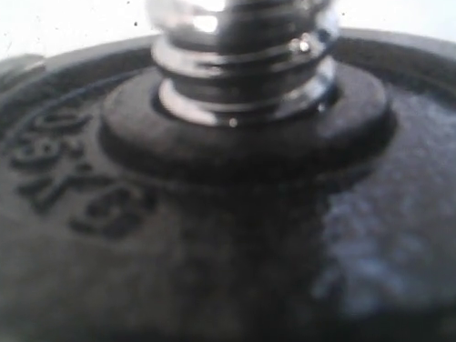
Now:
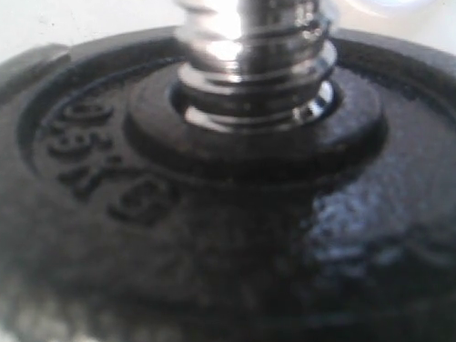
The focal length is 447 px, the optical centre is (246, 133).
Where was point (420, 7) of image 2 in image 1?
out of view
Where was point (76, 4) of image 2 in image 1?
out of view
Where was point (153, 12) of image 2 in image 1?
out of view
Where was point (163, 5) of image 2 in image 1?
out of view
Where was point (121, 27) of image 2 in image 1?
out of view
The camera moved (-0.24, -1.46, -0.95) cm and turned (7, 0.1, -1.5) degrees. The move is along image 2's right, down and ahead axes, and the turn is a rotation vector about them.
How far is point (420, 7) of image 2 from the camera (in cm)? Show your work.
Same point in image 1: out of view, so can't triangulate
Depth by eye ≈ 23.4 cm
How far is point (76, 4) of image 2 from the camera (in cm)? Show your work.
Same point in image 1: out of view, so can't triangulate
Depth by eye ≈ 20.3 cm
